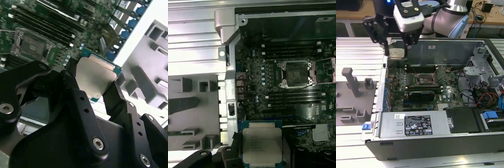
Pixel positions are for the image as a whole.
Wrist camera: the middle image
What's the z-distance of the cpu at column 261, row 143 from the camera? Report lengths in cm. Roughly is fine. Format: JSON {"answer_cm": 14}
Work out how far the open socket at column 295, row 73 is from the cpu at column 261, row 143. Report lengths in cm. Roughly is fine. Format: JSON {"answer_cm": 27}
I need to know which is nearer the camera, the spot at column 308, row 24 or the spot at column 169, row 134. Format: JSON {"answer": "spot at column 308, row 24"}
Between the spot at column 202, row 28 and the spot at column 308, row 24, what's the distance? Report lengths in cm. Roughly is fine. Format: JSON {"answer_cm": 29}
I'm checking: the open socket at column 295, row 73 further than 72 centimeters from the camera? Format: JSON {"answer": false}
